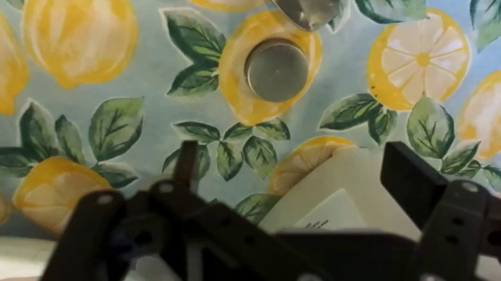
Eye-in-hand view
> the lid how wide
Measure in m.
0.042 m
